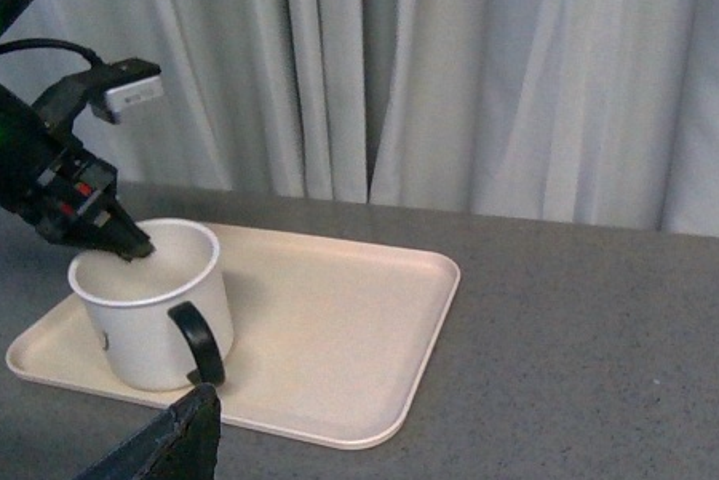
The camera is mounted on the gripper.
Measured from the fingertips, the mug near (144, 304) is 34.3 cm away.
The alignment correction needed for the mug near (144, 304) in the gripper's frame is 18.6 cm to the left and 14.7 cm down.
